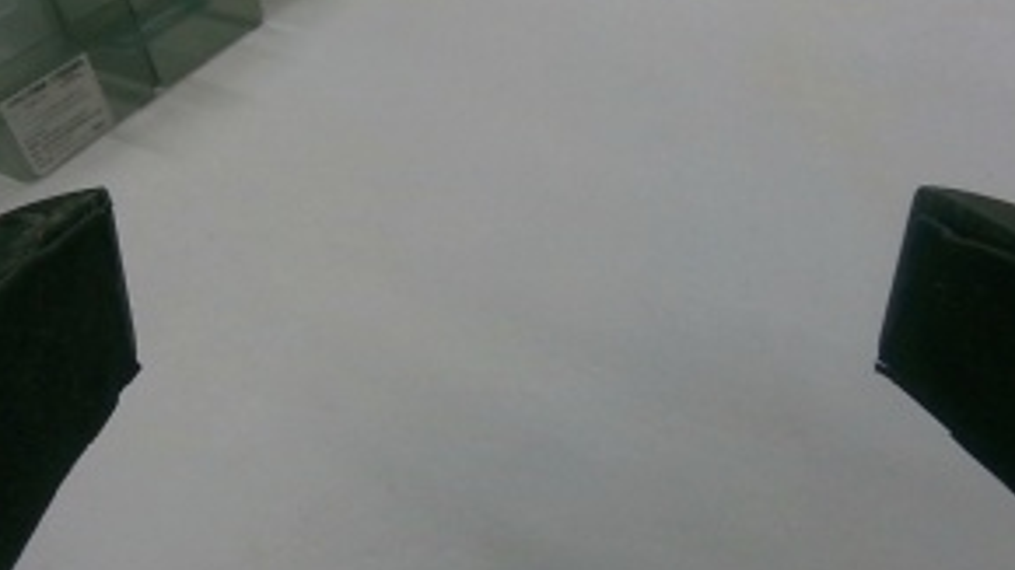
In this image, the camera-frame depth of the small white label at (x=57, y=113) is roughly 257 millimeters.
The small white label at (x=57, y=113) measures 32 millimeters across.
